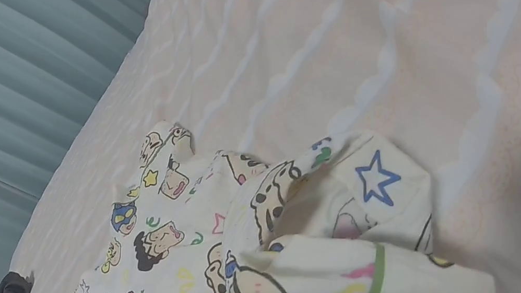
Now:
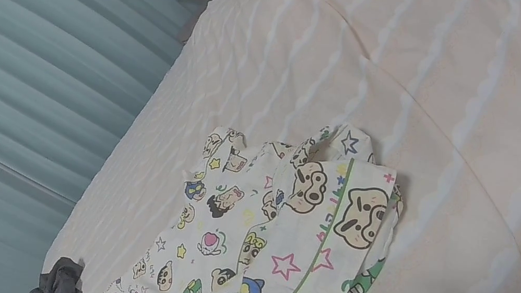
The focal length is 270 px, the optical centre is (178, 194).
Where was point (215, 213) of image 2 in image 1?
[142, 263]
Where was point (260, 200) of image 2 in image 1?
[204, 255]
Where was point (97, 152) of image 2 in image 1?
[61, 143]
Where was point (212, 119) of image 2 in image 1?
[157, 109]
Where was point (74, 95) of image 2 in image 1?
[31, 82]
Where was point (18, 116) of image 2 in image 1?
out of view
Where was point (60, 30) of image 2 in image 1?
[13, 10]
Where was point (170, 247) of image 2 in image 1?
out of view
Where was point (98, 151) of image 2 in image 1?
[61, 142]
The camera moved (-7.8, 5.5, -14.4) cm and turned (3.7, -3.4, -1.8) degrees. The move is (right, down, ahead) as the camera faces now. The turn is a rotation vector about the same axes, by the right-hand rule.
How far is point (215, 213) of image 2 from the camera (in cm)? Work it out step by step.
In image 1: (142, 263)
Lens distortion: small
With the camera's turn undone = (142, 263) rotated by (-3.7, 3.4, 1.8) degrees = (155, 280)
Parallax in y = 280 - 213 = 67 px
Pixels from centre = 280 - 194 = 86 px
Depth = (focal length * move down - pixels from centre * move ahead) / parallax = (270 * 5.5 - 86 * (-14.4)) / 67 = (1485 - (-1238.4)) / 67 = 2723.4 / 67 = 40.6 cm
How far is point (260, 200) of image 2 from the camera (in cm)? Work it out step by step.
In image 1: (204, 255)
Lens distortion: small
With the camera's turn undone = (204, 255) rotated by (-3.7, 3.4, 1.8) degrees = (219, 275)
Parallax in y = 275 - 200 = 75 px
Pixels from centre = 275 - 194 = 81 px
Depth = (focal length * move down - pixels from centre * move ahead) / parallax = (270 * 5.5 - 81 * (-14.4)) / 75 = (1485 - (-1166.4)) / 75 = 2651.4 / 75 = 35.4 cm
